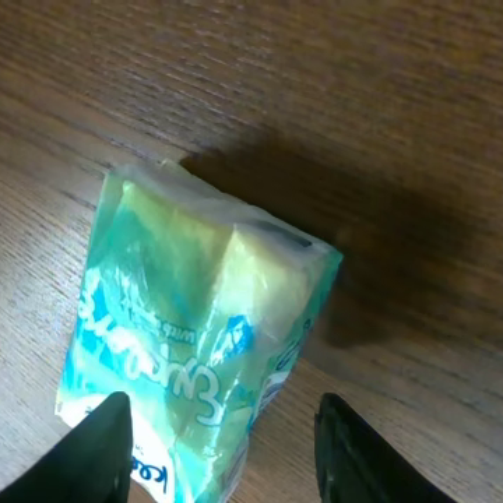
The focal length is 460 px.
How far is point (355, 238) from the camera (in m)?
0.104
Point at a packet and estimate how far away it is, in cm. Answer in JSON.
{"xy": [190, 329], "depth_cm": 9.2}
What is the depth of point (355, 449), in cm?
6.9
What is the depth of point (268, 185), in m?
0.112
